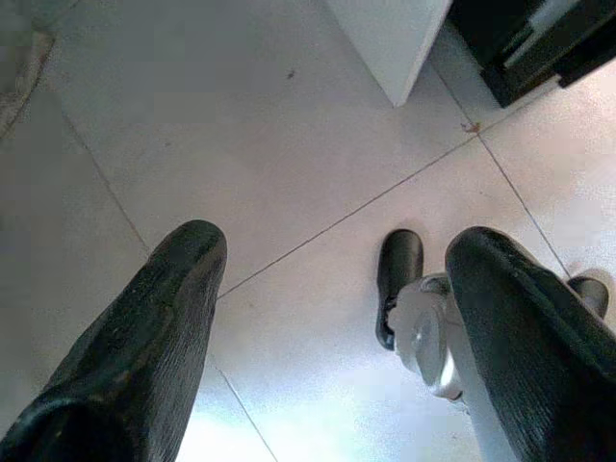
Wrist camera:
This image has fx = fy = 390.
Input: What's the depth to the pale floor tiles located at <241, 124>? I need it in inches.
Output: Approx. 25.5in.
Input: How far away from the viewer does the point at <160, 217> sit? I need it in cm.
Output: Approx. 67.2cm.
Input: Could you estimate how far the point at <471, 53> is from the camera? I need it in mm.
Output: Approx. 602mm.
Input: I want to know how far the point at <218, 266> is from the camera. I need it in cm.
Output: Approx. 9.9cm.
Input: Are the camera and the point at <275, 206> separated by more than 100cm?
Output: No.
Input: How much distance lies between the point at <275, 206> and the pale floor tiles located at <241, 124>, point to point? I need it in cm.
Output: Approx. 14.7cm.
